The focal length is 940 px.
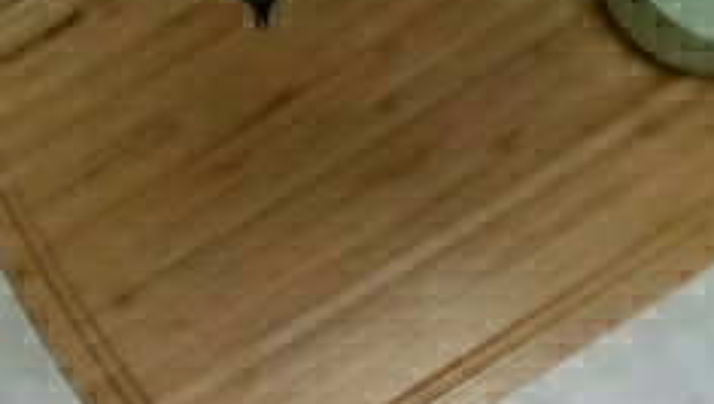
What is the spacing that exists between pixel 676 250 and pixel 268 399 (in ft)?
0.646

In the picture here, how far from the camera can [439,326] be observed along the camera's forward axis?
16.77 inches

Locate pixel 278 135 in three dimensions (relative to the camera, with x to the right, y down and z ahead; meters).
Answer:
(-0.037, -0.031, 0.439)

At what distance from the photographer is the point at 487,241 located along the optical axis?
0.432 m

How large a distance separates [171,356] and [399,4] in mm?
197

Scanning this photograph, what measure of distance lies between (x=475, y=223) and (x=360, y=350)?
0.259 feet

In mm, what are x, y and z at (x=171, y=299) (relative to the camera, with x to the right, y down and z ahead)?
(-85, 44, 424)

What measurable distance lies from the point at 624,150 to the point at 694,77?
0.048 metres

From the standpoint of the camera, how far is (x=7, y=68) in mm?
443

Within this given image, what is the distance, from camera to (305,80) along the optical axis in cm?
44.3

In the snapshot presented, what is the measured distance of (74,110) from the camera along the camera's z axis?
43.9 cm

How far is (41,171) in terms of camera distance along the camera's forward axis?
433 millimetres

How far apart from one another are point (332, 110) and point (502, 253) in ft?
0.338

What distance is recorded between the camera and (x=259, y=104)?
44.1cm

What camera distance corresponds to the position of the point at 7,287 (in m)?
0.437

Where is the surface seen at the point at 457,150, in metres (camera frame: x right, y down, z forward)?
(0.047, -0.024, 0.439)

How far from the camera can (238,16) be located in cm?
44.8

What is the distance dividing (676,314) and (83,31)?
0.308 m
